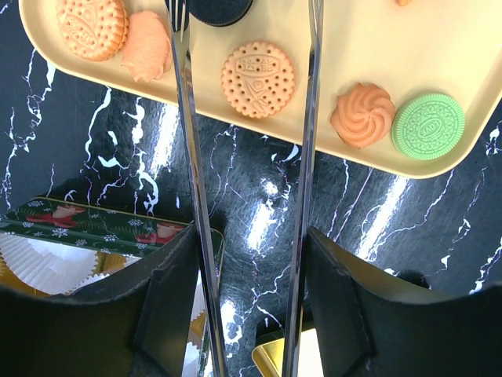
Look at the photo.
The green disc lies ahead of the gripper tips, along the gripper axis, by 82 millimeters.
The lateral offset of the yellow tray at pixel (426, 46) from the gripper fingertips is 111 millimeters to the right.
To line up with the green disc, the gripper must shift right.
The fingertips would draw level with the round orange cookie at pixel (256, 72) after a forward move of 103 millimeters.
In the left-right direction, the round orange cookie at pixel (256, 72) is displaced from the claw by 4 millimeters to the right.
Only counting the approach direction, the yellow tray at pixel (426, 46) is forward of the fingertip plane by 113 millimeters.
